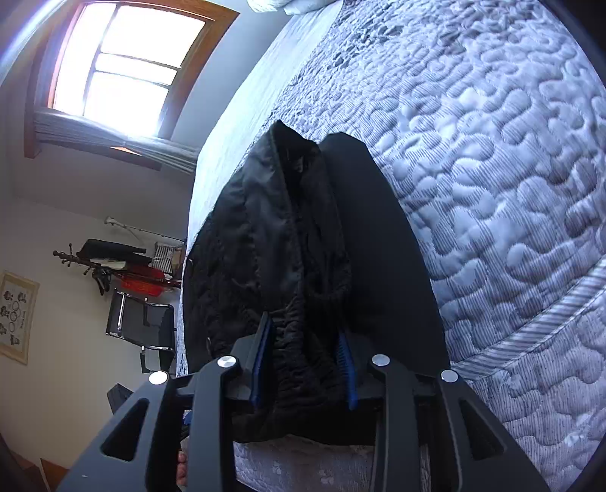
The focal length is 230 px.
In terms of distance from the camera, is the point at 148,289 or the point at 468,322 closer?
the point at 468,322

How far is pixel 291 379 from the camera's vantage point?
0.090 meters

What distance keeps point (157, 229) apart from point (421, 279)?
9.566 feet

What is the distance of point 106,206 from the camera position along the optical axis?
1906 mm

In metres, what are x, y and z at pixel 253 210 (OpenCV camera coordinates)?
(-0.030, -0.029, 0.140)

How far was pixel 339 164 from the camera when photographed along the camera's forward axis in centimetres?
14.3

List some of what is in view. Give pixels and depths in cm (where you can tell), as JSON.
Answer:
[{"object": "coat rack", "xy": [83, 260]}, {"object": "black chair", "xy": [140, 326], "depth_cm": 147.6}, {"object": "bright window", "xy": [129, 72]}, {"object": "grey-blue quilted bedspread", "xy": [492, 170], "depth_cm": 9.6}]

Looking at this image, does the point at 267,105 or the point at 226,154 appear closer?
the point at 267,105

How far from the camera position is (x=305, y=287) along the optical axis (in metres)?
0.106

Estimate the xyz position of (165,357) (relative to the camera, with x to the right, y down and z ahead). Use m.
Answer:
(-1.135, 0.827, 1.557)

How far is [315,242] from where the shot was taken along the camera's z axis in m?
0.122

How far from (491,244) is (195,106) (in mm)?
2154

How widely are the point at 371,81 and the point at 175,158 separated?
205.6 cm

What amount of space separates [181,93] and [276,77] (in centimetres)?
147.2

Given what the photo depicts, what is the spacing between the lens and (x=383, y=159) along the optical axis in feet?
0.570

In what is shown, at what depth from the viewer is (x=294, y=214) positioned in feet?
0.403

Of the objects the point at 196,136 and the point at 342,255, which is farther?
the point at 196,136

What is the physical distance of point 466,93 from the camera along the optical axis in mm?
108
